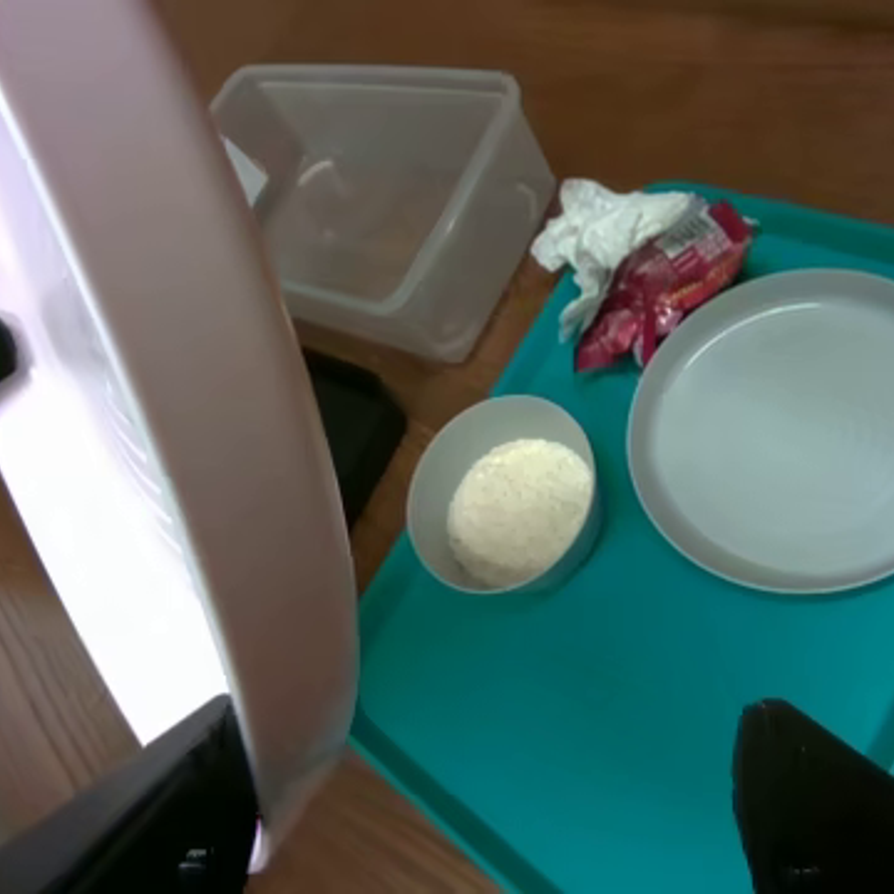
Q1. Hand placement for shoving the red wrapper toward the gripper: right or left side of it, from the camera's view?
Options: right | left
A1. right

Q2. Turning the camera which way, right or left, would fail to move the red wrapper toward the centre of the frame?
Options: right | left
A2. left

